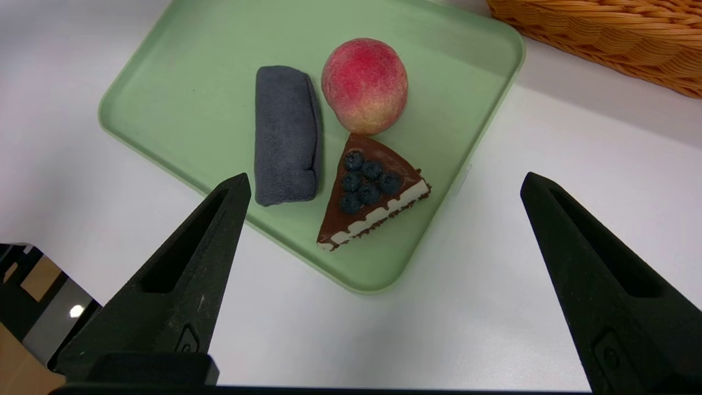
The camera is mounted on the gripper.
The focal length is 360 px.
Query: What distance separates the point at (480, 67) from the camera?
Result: 31.8 cm.
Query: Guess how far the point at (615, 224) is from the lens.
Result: 26.7 cm.
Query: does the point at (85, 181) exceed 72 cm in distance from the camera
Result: Nope.
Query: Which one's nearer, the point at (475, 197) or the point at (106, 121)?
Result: The point at (475, 197).
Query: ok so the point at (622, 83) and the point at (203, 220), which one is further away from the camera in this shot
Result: The point at (622, 83).
